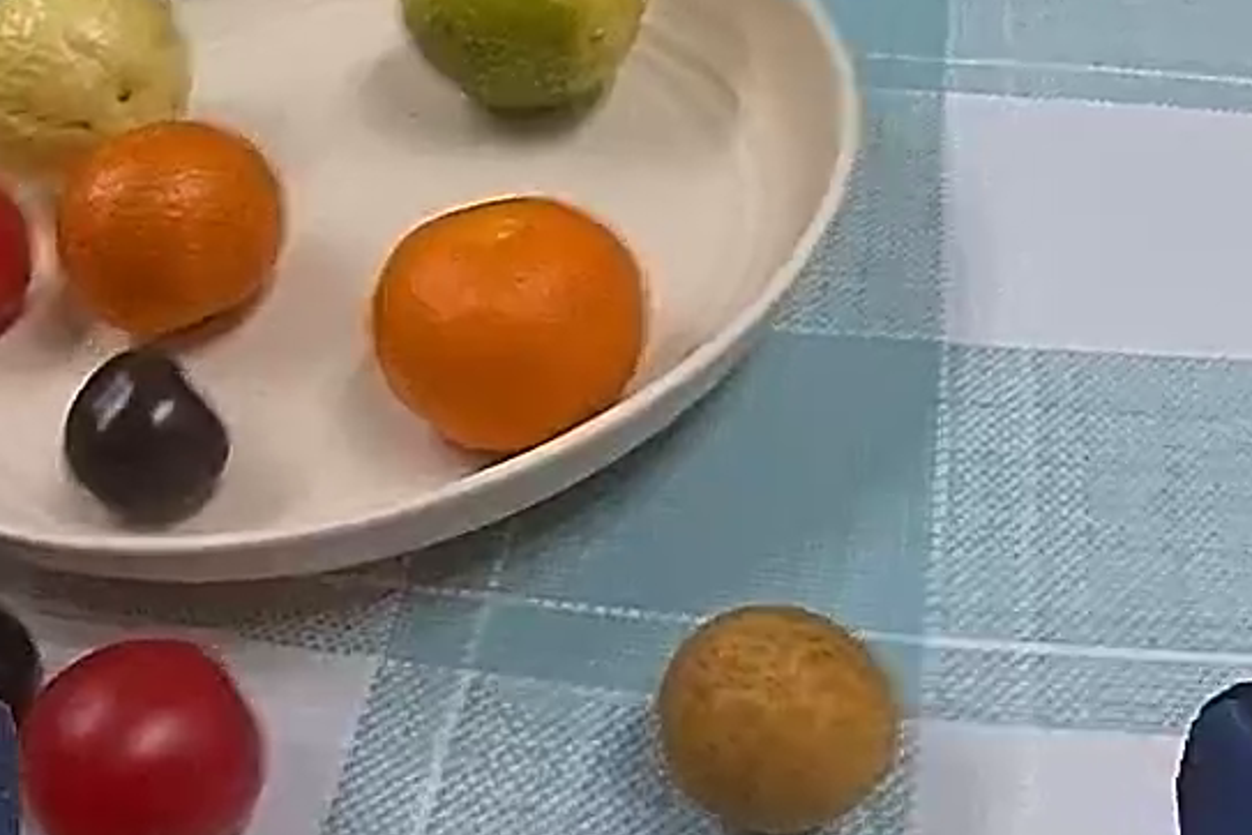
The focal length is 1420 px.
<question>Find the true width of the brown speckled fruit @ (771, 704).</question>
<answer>3 centimeters.</answer>
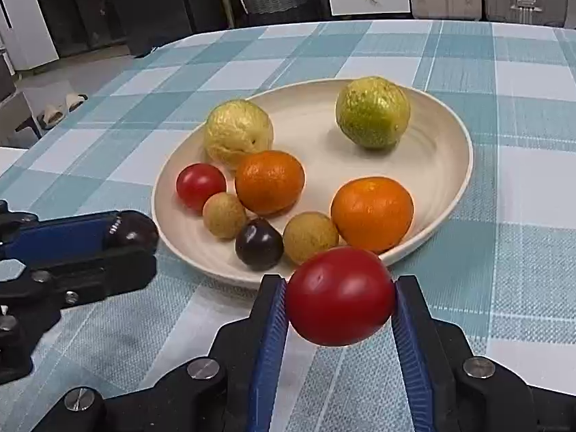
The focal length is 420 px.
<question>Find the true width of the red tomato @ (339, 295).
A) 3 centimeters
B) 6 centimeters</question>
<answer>A)</answer>
